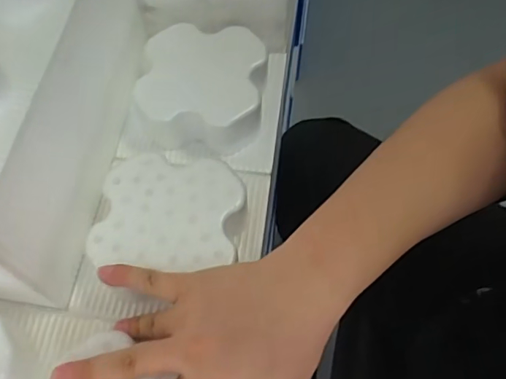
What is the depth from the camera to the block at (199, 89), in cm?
46.2
